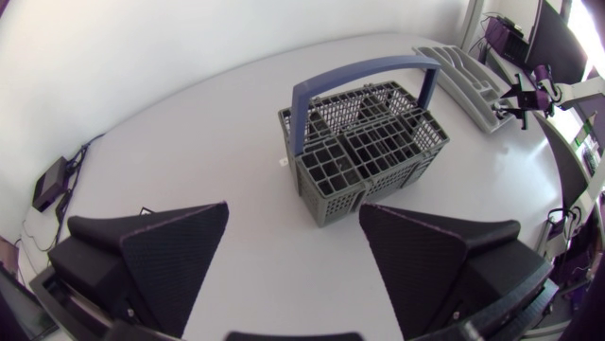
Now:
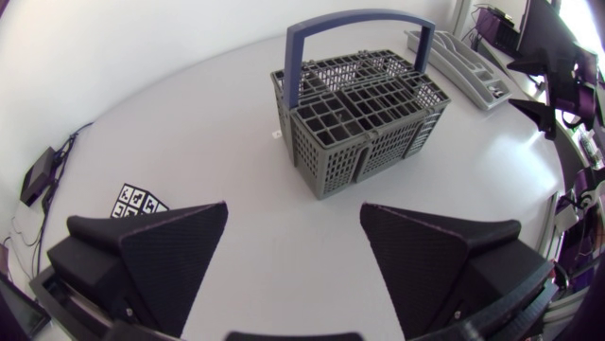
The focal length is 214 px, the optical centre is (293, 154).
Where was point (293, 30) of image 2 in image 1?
[298, 93]
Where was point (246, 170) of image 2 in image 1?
[255, 197]
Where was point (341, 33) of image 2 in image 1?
[350, 48]
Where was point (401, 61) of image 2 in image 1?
[405, 95]
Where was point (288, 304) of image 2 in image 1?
[289, 316]
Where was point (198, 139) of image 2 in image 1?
[210, 163]
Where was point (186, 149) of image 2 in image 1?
[199, 171]
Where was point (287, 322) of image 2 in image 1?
[288, 331]
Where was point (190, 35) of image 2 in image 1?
[199, 51]
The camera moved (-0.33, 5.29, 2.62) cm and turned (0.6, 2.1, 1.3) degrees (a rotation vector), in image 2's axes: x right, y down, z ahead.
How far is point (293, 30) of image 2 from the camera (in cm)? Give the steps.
In image 1: (298, 93)
Lens distortion: too large to triangulate
Estimated depth ≈ 16.4 cm
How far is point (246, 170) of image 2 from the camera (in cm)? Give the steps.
In image 1: (255, 197)
Lens distortion: small
Corrected for the turn = (255, 197) rotated by (-0.6, -2.1, -1.3) degrees = (248, 201)
Parallax in y = 201 - 170 = 31 px
Pixels from centre = 201 - 154 = 47 px
Depth = (focal length × move down - pixels from centre × move ahead) / parallax = (214 × 5.29 - 47 × 2.62) / 31 = (1132.06 - 123.14) / 31 = 1008.92 / 31 = 32.5 cm
